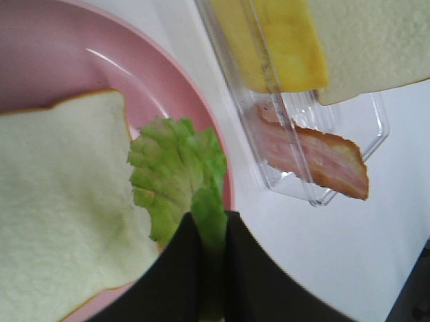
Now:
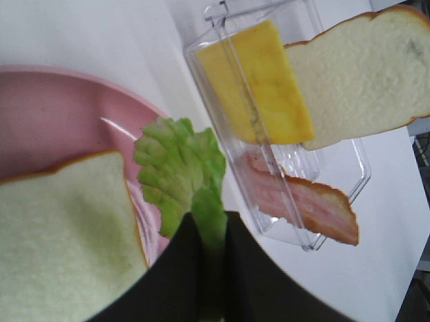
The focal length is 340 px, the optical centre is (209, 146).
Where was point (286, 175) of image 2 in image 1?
[296, 126]
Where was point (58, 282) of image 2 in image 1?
[55, 218]
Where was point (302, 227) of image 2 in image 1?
[311, 181]
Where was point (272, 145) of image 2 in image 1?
[283, 94]
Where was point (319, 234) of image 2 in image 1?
[328, 189]
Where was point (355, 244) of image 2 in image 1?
[364, 198]
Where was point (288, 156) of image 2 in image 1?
[302, 111]
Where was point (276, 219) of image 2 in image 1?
[285, 174]
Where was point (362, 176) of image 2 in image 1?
[379, 134]
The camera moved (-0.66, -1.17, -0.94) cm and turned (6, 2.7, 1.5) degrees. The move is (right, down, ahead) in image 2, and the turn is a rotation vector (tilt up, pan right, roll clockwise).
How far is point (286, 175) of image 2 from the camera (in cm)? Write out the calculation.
Match in image 1: (296, 126)
Lens distortion: small
Without the rotation = (296, 126) rotated by (-6, -2.7, -1.5) degrees = (279, 160)
Disparity in y = 160 - 175 = -15 px
Pixels from centre = 160 - 146 = 14 px
Depth = (focal length · move down - pixels from centre · move ahead) / disparity = (340 · (-1.17) - 14 · (-0.94)) / (-15) = (-397.8 - (-13.16)) / (-15) = -384.64 / (-15) = 25.6 cm
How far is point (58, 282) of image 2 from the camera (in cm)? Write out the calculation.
Match in image 1: (55, 218)
Lens distortion: small
Without the rotation = (55, 218) rotated by (-6, -2.7, -1.5) degrees = (33, 263)
Disparity in x = 33 - 58 = -25 px
Pixels from centre = 33 - 209 = -176 px
Depth = (focal length · move right - pixels from centre · move ahead) / disparity = (340 · (-0.66) - (-176) · (-0.94)) / (-25) = (-224.4 - 165.44) / (-25) = -389.84 / (-25) = 15.6 cm
